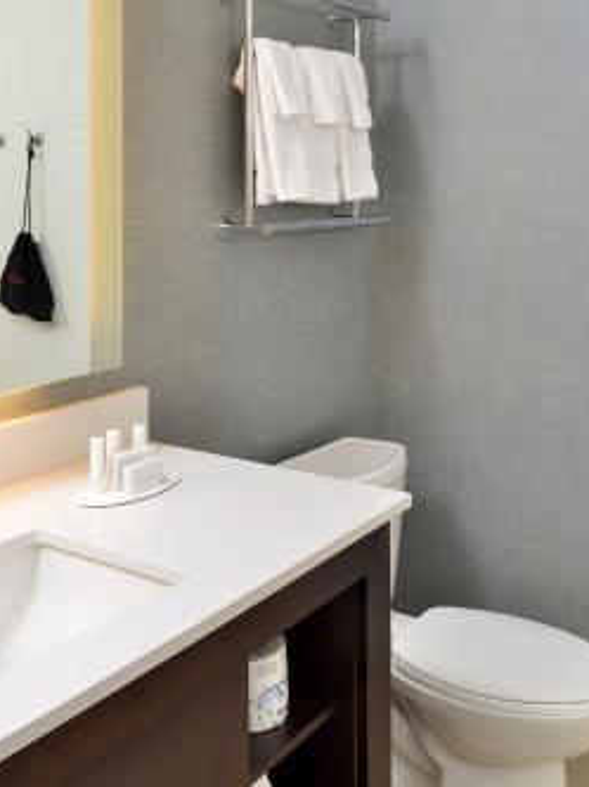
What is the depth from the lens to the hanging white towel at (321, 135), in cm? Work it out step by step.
Edge pixels: (318, 47), (333, 203)
Real size across the line of sight: about 29.3 cm
Size in the image = sqrt((333 - 318)^2 + (203 - 47)^2) = 157 px
Focal length: about 1030 px
Distance from the camera = focal length * real size / size in the image = 1030 * 29.3 / 157 = 192.2 cm
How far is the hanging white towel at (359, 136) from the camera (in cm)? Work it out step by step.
Edge pixels: (347, 52), (359, 203)
Real size across the line of sight: about 29.5 cm
Size in the image = sqrt((359 - 347)^2 + (203 - 52)^2) = 151 px
Distance from the camera = focal length * real size / size in the image = 1030 * 29.5 / 151 = 201.2 cm
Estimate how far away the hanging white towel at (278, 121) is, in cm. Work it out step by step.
Edge pixels: (278, 40), (282, 202)
Real size across the line of sight: about 28.8 cm
Size in the image = sqrt((282 - 278)^2 + (202 - 40)^2) = 162 px
Distance from the camera = focal length * real size / size in the image = 1030 * 28.8 / 162 = 183.1 cm
